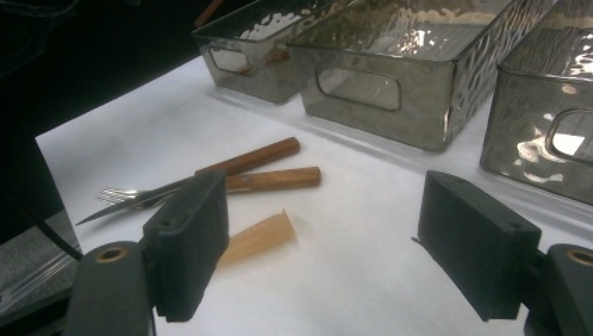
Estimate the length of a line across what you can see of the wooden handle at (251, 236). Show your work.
Actual span ≈ 1.7 cm
Opposite edges: (247, 228), (258, 251)
Apparent span = √((258 - 247)² + (251 - 228)²) = 25 px
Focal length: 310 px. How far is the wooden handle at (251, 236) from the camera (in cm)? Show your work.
Distance = focal length · actual span / apparent span = 310 · 1.7 / 25 = 21.1 cm
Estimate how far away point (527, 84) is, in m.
0.160
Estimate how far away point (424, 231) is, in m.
0.100
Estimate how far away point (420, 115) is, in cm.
22.4
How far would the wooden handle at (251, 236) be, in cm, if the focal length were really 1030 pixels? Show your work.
Distance = focal length · actual span / apparent span = 1030 · 1.7 / 25 = 70.0 cm
